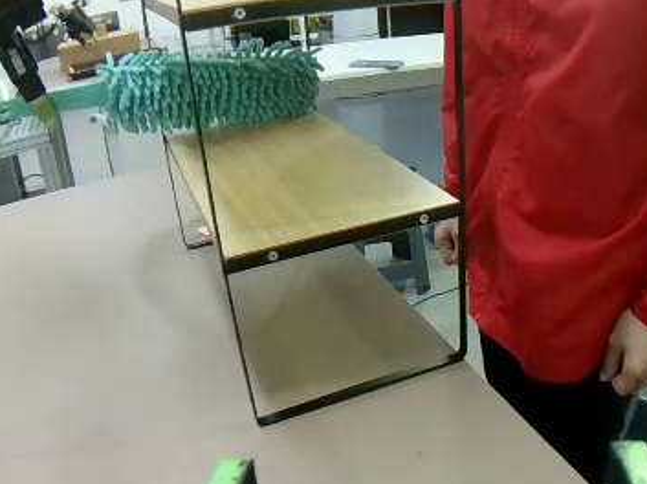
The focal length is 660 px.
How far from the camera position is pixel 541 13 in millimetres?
581

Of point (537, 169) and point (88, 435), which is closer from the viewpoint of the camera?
point (88, 435)

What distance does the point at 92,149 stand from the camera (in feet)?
13.397

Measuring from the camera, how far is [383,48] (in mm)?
2403

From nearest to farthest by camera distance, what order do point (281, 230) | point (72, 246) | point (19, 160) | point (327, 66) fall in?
1. point (281, 230)
2. point (72, 246)
3. point (327, 66)
4. point (19, 160)

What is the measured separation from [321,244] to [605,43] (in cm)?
30.4

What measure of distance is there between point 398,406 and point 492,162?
0.311 metres

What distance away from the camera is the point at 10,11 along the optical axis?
0.588 metres

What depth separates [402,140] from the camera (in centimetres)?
386.4

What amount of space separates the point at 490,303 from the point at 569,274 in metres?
0.163

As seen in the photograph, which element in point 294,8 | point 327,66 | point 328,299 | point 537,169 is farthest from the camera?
point 327,66

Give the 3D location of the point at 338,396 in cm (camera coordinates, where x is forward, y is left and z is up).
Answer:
(57.4, -1.2, -13.7)

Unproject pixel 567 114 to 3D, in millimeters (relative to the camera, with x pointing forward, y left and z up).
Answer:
(571, -222, 120)

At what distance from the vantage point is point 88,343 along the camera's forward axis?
702 mm

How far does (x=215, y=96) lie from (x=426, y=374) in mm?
424

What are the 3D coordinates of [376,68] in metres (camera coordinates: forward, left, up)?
(2.068, -0.162, 0.557)

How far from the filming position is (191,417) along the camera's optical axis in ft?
1.881

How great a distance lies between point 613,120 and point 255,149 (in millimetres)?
381

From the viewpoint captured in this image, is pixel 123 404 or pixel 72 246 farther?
pixel 72 246

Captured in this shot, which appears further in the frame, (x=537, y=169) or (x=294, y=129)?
(x=294, y=129)

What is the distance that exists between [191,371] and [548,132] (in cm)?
41.8

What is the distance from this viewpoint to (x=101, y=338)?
70.8cm

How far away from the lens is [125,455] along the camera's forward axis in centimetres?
53.3
